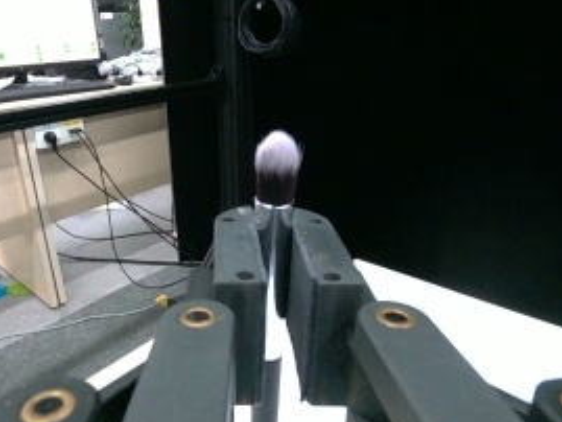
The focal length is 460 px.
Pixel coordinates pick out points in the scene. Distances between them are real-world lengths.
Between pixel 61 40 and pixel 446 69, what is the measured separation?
133.1cm

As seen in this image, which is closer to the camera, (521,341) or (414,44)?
(521,341)

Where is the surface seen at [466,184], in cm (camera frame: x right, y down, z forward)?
(42.7, -6.0, 110.1)

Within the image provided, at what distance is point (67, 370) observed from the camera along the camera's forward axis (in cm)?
131.3

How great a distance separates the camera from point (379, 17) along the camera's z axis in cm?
109.6

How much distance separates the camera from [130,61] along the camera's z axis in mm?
1745

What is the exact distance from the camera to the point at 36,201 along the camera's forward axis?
140.5 cm

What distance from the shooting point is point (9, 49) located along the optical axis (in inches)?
58.84

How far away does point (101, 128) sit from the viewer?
5.014 ft

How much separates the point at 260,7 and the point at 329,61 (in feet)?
0.734

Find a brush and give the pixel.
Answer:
(276, 170)

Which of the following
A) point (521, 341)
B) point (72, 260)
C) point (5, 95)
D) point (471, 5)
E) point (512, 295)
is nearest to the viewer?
point (521, 341)

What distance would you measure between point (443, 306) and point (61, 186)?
1.338 metres

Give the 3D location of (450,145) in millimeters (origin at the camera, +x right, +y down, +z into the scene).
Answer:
(387, -151, 1095)

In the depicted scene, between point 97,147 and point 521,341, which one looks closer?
point 521,341

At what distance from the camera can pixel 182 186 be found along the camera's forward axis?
1409mm

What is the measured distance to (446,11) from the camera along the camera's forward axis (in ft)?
3.345

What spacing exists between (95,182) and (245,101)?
0.643 metres
